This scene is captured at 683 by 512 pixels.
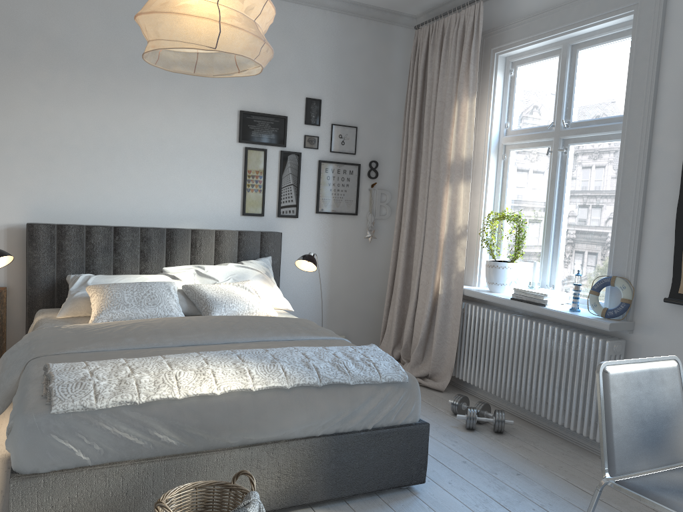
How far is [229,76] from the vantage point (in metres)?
1.63

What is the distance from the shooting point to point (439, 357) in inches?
166

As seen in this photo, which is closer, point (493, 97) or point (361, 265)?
point (493, 97)

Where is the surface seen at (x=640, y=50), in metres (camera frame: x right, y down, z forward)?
(1.53, -1.11, 3.03)

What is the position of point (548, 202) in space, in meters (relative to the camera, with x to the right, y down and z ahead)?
(1.30, -0.40, 3.70)

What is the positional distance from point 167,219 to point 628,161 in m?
2.95

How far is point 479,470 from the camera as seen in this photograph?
2.92 metres

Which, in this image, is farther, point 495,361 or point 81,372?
point 495,361

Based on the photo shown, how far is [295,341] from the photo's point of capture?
3091 mm

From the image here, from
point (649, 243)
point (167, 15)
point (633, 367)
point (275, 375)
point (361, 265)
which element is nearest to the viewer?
point (167, 15)

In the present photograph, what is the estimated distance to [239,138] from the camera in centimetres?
432

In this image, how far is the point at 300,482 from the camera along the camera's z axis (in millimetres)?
2390

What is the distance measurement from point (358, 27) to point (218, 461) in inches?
142

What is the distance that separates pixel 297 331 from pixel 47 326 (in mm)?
1352

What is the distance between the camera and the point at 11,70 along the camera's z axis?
3.66 metres

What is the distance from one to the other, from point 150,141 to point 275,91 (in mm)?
997

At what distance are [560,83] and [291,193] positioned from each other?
2037 millimetres

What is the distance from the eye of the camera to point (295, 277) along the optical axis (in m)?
4.66

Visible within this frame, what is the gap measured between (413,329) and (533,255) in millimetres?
1058

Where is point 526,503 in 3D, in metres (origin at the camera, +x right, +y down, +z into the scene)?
(0.82, 1.05, 2.61)

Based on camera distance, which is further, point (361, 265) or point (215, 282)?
point (361, 265)

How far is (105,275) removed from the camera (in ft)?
12.7

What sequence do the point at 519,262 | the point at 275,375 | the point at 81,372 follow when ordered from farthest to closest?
the point at 519,262, the point at 275,375, the point at 81,372
